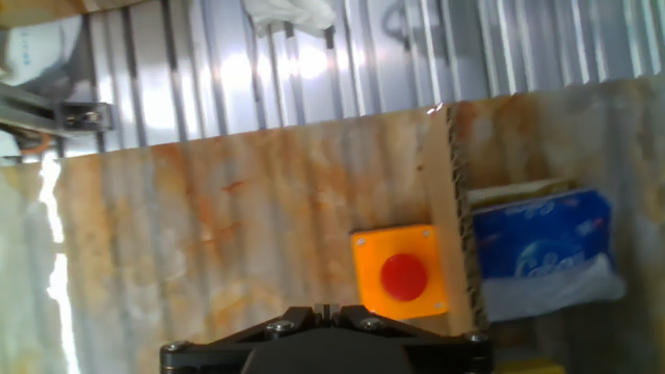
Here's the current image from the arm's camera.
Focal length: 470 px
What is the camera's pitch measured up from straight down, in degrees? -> 3 deg.
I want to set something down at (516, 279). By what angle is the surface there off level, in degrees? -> 13 deg.
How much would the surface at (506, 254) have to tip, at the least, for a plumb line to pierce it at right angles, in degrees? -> 14 deg.
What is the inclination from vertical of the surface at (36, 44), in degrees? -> 79 deg.
